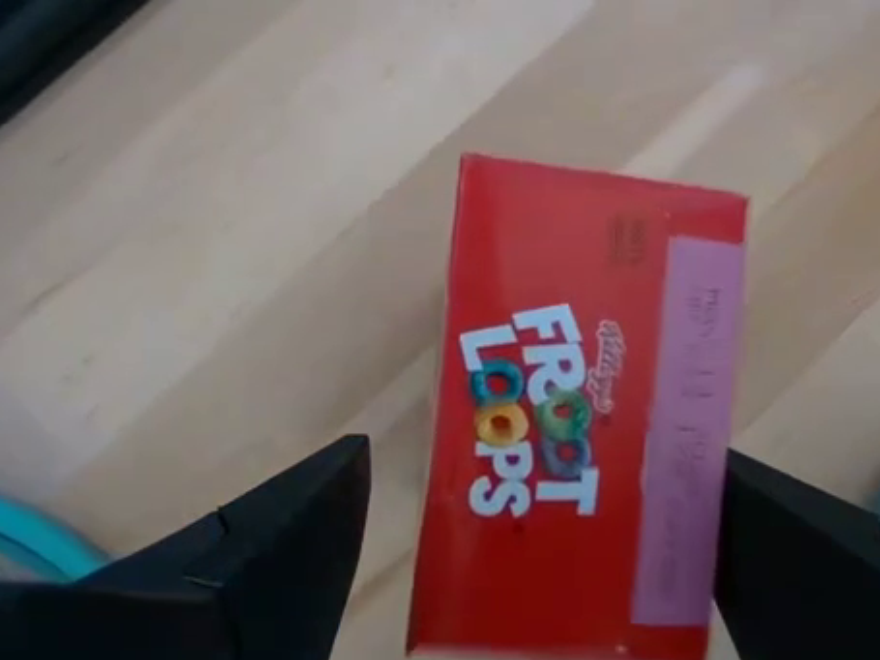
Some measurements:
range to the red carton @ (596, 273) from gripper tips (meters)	0.039
